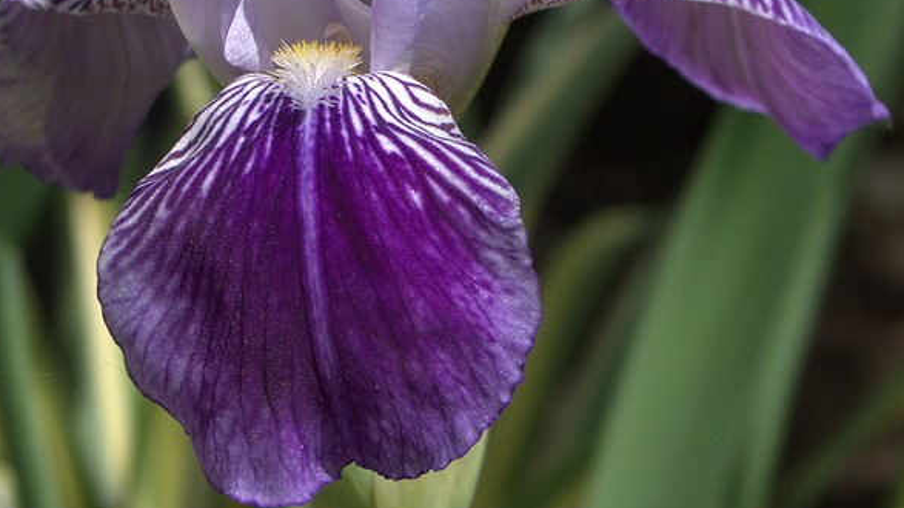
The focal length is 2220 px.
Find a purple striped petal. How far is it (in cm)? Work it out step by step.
Location: (321, 285)
Edges: (99, 288), (536, 282)
Size in the image = √((536 − 99)² + (288 − 282)²) = 437 px
Real size ≈ 5.1 cm
Distance from the camera = focal length × real size ÷ size in the image = 2220 × 5.1 ÷ 437 = 25.9 cm
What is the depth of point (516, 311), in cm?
25.6
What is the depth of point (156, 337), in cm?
26.1
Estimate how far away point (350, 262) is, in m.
0.259
